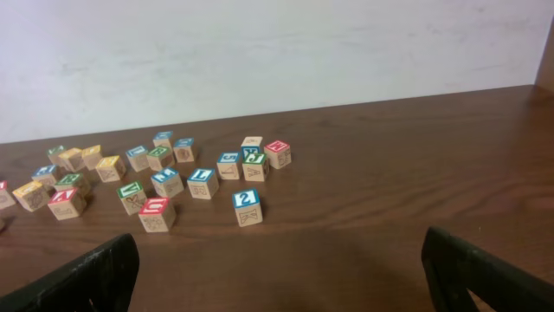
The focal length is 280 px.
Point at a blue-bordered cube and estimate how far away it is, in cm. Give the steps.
Location: (229, 167)
Opposite edges: (229, 152), (229, 178)
Size in the image = 178 - 152 = 26 px
Actual size: about 3.9 cm
Distance from the camera = focal length * actual size / size in the image = 280 * 3.9 / 26 = 42.0 cm
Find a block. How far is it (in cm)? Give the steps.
Location: (157, 215)
Opposite edges: (138, 214), (175, 214)
Size in the image = 175 - 138 = 37 px
Actual size: about 4.2 cm
Distance from the camera = focal length * actual size / size in the image = 280 * 4.2 / 37 = 31.8 cm
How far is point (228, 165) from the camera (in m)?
0.408
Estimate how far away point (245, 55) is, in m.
0.555
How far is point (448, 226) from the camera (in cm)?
30.1
